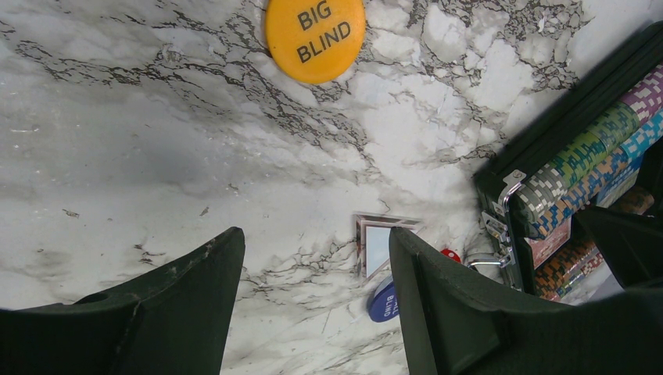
- What's the distance from my viewpoint to the point at <345, 181>? (in inches) Return JSON.
- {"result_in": 8.3}
- Tell me how far into the scene the point at <48, 262> sits, measured from the camera. (in inches) Return JSON.
- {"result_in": 6.0}
- Between the orange button seen at <315, 37> and the blue button seen at <383, 301>, what's closest to the camera? Return JSON.
- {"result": "orange button"}
- Using depth, how far is the open case seen at <563, 121> from the orange button seen at <315, 37>? (in inches) Return JSON.
- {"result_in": 8.4}
- Looking at this photo, what's the depth of the open case seen at <563, 121>? (in inches) Return JSON.
- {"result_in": 10.2}
- Where along the depth axis is the point at <45, 231>, counting from the camera? (in inches) Return JSON.
- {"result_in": 5.7}
- From the camera, how far is the point at <220, 205>? (in inches) Return JSON.
- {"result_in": 7.0}
- What's the depth of the point at <310, 111> in this frame? (in inches) Return JSON.
- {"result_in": 6.9}
